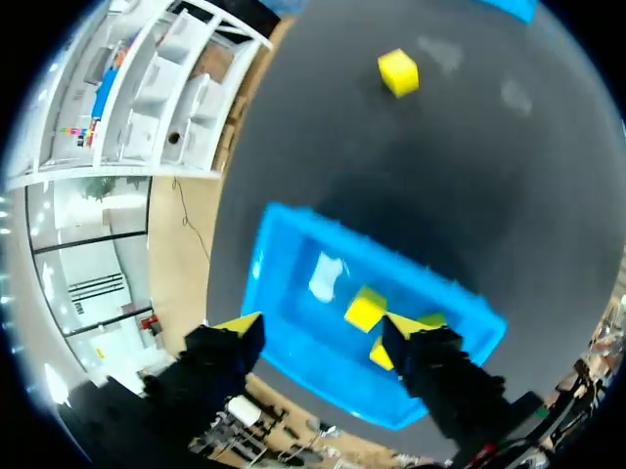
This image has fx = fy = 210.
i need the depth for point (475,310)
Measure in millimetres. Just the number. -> 115
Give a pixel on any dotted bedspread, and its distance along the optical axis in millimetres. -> Not in the image
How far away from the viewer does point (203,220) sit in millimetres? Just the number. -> 1407
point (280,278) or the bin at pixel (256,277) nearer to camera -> bin at pixel (256,277)
